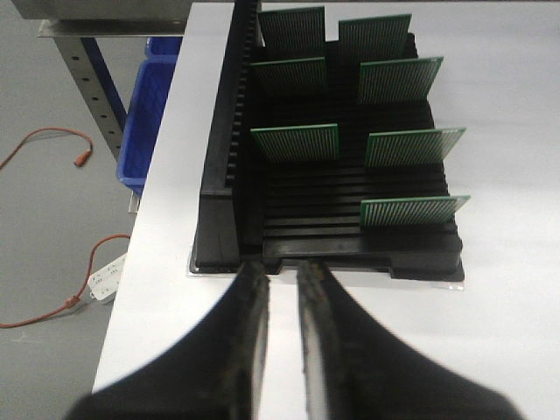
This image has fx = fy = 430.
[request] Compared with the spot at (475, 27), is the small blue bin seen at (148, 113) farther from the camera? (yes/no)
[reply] yes
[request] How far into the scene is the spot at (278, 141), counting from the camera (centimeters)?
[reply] Close to 31.5 cm.
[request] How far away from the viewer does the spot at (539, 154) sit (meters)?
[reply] Depth: 0.391 m.
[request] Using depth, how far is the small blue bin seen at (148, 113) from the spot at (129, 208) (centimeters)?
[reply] Around 35.5 cm.
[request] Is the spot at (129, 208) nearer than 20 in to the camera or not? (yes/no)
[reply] no
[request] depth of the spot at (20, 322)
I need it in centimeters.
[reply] It's about 106.0 cm away.
